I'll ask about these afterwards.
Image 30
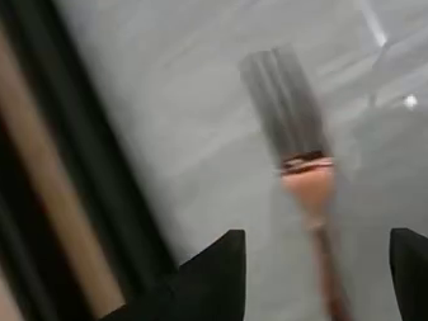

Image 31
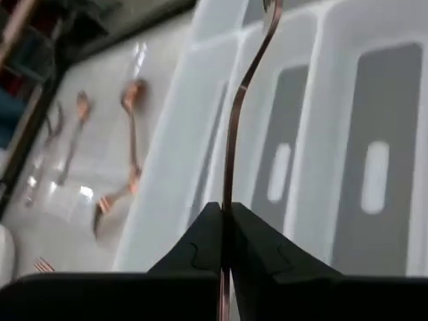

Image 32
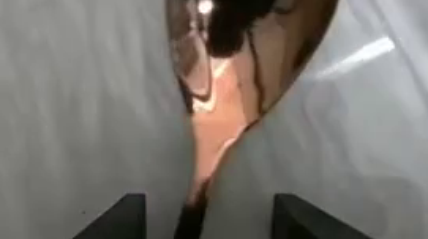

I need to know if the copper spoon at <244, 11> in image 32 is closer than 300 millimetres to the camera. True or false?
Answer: true
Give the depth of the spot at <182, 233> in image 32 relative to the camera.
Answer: 109 millimetres
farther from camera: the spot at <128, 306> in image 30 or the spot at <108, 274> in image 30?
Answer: the spot at <108, 274> in image 30
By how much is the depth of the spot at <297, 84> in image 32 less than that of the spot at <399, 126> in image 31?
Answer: 54 millimetres
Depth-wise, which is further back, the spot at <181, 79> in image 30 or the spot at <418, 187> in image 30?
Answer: the spot at <181, 79> in image 30
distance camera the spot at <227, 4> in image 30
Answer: 164 millimetres
